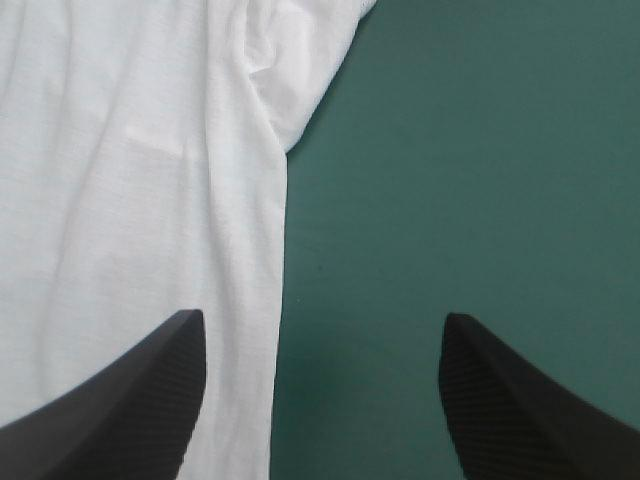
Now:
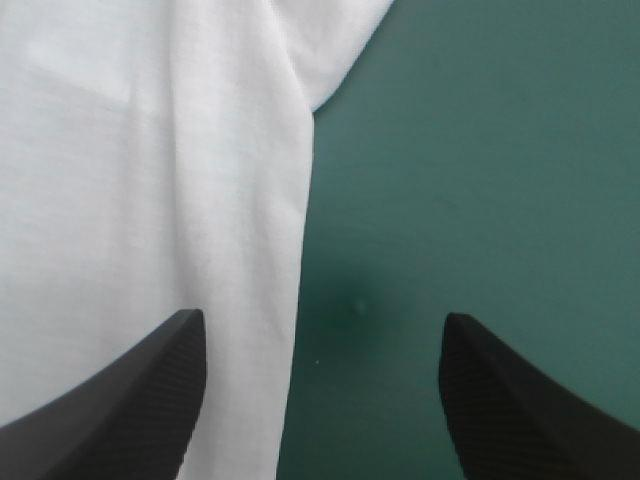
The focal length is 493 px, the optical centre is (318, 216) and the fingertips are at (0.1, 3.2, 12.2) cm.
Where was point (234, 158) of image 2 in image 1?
[242, 180]
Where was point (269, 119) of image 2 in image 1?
[260, 157]
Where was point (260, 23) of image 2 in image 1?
[253, 107]
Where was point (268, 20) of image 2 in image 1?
[257, 105]
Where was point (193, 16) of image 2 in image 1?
[217, 106]
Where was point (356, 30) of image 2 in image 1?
[306, 106]
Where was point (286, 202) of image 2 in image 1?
[273, 202]
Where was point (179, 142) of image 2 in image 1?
[211, 173]
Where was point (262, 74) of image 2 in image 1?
[255, 133]
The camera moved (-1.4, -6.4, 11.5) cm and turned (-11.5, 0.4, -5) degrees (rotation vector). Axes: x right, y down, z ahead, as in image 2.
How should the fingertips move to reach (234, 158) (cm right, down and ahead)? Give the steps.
In image 1: (242, 180)
Lens distortion: small
Without the rotation = (242, 180) rotated by (11.5, -0.4, 5) degrees = (244, 71)
Parallax in y = 71 - 158 = -87 px
Pixels from centre = 71 - 216 = -145 px
Depth = (focal length × move down - pixels from centre × move ahead) / parallax = (493 × (-6.4) - (-145) × 11.5) / (-87) = (-3155.2 - (-1667.5)) / (-87) = -1487.7 / (-87) = 17.1 cm
Right of the camera = (x - centre x) × depth / focal length = (234 - 318) × 17.1 / 493 = -2.9 cm
Down from the camera = (y - centre y) × depth / focal length = (158 - 216) × 17.1 / 493 = -2.0 cm
From the fingertips = (right, down, depth) - fingertips = (-2.9, -2.0, 17.1) - (0.1, 3.2, 12.2) = (-3.0, -5.2, 4.9) cm
Is that point where the fingertips would close? no
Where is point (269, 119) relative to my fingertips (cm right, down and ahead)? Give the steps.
In image 1: (260, 157)
Lens distortion: small
Without the rotation = (260, 157) rotated by (11.5, -0.4, 5) degrees = (264, 47)
Parallax in y = 47 - 119 = -72 px
Pixels from centre = 47 - 216 = -169 px
Depth = (focal length × move down - pixels from centre × move ahead) / parallax = (493 × (-6.4) - (-169) × 11.5) / (-72) = (-3155.2 - (-1943.5)) / (-72) = -1211.7 / (-72) = 16.8 cm
Right of the camera = (x - centre x) × depth / focal length = (269 - 318) × 16.8 / 493 = -1.7 cm
Down from the camera = (y - centre y) × depth / focal length = (119 - 216) × 16.8 / 493 = -3.3 cm
From the fingertips = (right, down, depth) - fingertips = (-1.7, -3.3, 16.8) - (0.1, 3.2, 12.2) = (-1.8, -6.5, 4.6) cm
Is that point where the fingertips would close? no
